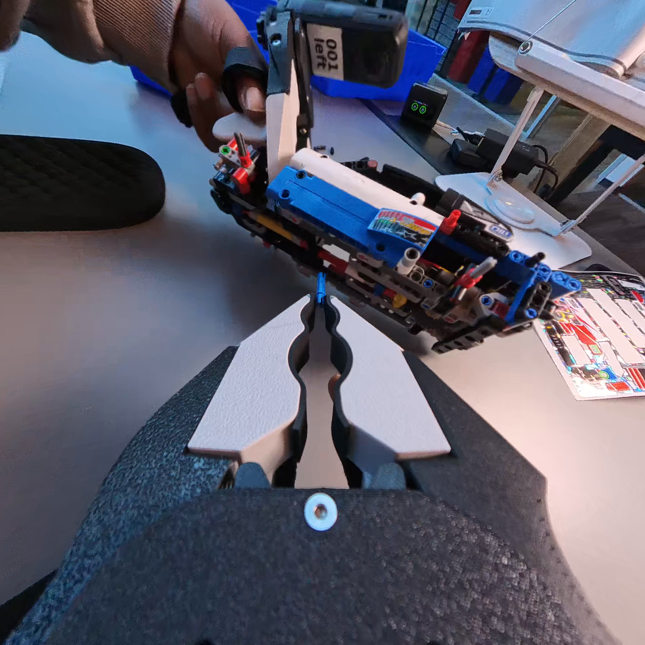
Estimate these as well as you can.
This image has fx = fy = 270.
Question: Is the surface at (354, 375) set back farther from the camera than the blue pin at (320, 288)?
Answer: No.

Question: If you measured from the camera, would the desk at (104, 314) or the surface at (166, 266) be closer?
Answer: The desk at (104, 314).

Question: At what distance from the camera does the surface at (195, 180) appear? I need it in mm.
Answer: Roughly 317 millimetres.

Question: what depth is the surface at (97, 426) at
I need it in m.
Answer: Roughly 0.162 metres.

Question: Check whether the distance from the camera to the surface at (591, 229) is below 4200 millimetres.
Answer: Yes.

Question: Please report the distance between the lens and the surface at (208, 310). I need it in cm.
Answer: Roughly 22.2 centimetres.

